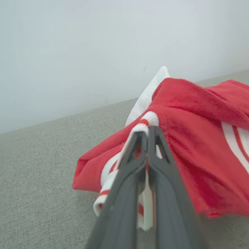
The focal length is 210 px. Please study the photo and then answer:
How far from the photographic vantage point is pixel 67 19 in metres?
0.417

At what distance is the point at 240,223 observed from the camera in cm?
17.2

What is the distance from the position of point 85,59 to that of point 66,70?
4.8cm

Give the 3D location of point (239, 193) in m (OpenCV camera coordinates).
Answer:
(0.063, 0.038, 0.109)

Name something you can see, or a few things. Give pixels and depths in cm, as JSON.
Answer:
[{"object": "wall", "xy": [43, 29], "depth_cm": 41.1}]

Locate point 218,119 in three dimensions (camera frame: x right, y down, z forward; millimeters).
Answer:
(60, -3, 127)

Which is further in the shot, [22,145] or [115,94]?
[115,94]

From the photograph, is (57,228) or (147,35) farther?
(147,35)

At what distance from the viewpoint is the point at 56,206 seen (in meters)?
0.204

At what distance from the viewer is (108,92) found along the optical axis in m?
0.527

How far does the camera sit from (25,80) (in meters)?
0.444

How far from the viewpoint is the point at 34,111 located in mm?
483

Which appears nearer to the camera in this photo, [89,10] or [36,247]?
[36,247]

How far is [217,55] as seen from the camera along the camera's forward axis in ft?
1.943

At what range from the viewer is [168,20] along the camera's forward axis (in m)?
0.491

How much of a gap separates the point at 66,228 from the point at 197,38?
1.796ft

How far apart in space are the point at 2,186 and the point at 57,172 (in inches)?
2.30

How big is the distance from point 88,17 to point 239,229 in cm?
44.4
